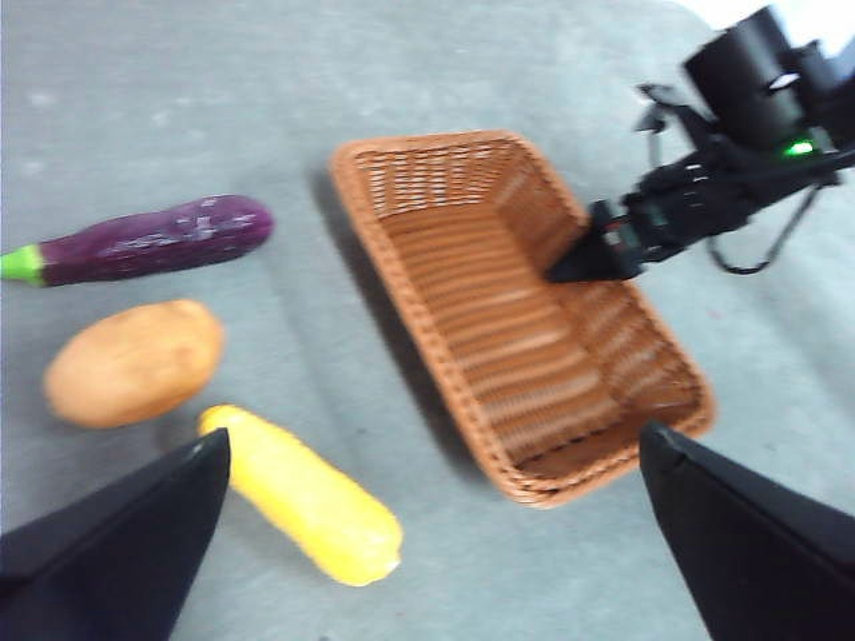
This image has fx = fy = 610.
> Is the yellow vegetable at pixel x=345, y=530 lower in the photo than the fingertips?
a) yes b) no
a) yes
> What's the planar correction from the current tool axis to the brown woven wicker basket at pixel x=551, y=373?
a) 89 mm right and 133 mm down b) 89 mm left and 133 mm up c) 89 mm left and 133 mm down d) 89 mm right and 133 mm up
a) 89 mm right and 133 mm down
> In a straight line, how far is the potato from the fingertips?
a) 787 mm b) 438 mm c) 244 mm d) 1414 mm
c) 244 mm
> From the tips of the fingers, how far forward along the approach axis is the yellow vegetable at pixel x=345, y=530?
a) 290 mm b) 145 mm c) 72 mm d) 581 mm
b) 145 mm
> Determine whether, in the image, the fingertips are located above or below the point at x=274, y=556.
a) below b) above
b) above
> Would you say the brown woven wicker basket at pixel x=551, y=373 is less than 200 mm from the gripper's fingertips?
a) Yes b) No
b) No
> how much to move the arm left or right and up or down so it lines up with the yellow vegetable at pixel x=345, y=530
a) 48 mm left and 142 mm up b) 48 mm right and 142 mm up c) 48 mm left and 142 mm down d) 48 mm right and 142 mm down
c) 48 mm left and 142 mm down
